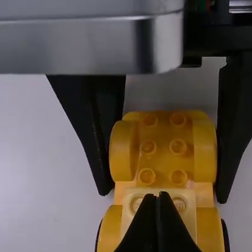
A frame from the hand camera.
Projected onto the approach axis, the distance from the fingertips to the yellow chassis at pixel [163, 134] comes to 3.6 cm.
